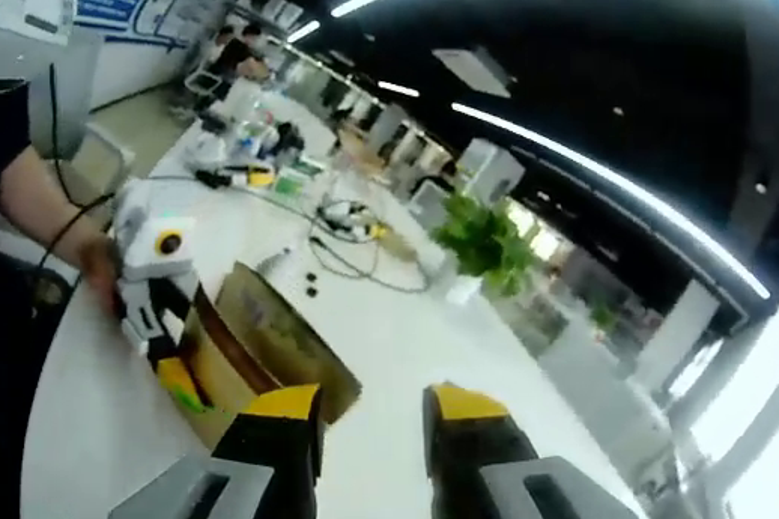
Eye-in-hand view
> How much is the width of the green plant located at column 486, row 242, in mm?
203 mm
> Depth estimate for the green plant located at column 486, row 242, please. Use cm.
83.1 cm
